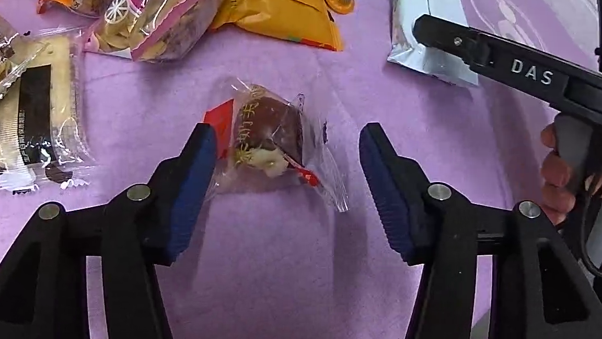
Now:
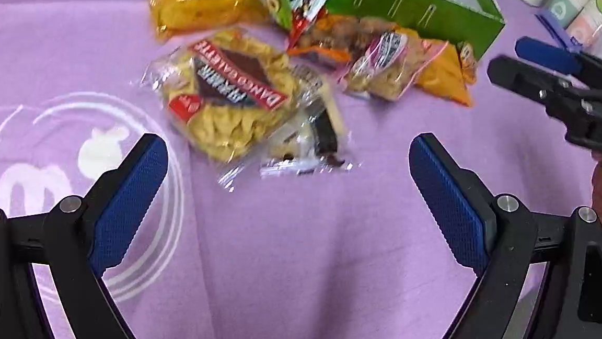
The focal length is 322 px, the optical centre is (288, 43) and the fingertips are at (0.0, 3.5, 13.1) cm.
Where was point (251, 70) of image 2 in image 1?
out of view
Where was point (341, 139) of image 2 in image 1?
[61, 136]
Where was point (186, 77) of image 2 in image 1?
out of view
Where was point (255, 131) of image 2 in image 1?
out of view
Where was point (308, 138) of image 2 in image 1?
[14, 139]
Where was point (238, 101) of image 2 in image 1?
out of view
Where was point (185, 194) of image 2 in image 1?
out of view
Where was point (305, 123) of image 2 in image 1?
[14, 116]
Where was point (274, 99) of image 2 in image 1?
out of view
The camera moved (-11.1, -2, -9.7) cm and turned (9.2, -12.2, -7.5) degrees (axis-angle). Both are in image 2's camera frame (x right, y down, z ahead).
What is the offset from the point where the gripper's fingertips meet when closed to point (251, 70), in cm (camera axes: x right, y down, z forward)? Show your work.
Same point in image 1: out of view, so can't triangulate
Depth by eye ≈ 21.1 cm
Right of the camera = (x − centre x) × depth ÷ focal length = (251 − 288) × 21.1 ÷ 322 = -2.4 cm
Down from the camera = (y − centre y) × depth ÷ focal length = (70 − 43) × 21.1 ÷ 322 = 1.8 cm
Offset = (right, down, depth) − fingertips = (-2.4, 1.8, 21.1) − (0.0, 3.5, 13.1) = (-2.4, -1.7, 8.0) cm
Between the fingers? no
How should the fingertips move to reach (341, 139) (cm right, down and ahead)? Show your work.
Same point in image 1: (61, 136)
Lens distortion: too large to triangulate
Depth by eye ≈ 20.9 cm
Right of the camera ≈ 3.6 cm
Down from the camera ≈ 6.5 cm
Offset = (right, down, depth) − fingertips = (3.6, 6.5, 20.9) − (0.0, 3.5, 13.1) = (3.6, 3.0, 7.8) cm
Between the fingers? no
